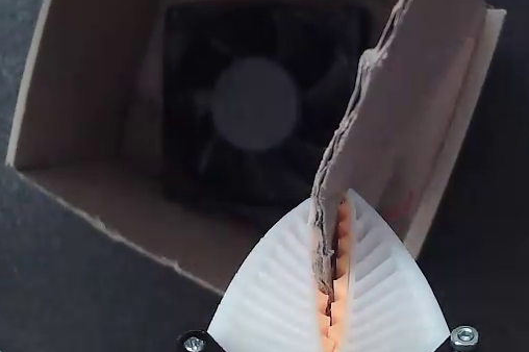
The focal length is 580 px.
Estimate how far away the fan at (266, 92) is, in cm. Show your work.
True size ≈ 10.4 cm
Edge pixels: (266, 2), (266, 225)
Size in the image = 225 − 2 = 223 px
Depth = focal length × true size ÷ size in the image = 580 × 10.4 ÷ 223 = 27.0 cm
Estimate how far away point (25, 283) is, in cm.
32.4
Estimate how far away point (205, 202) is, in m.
0.266
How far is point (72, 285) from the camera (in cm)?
31.4
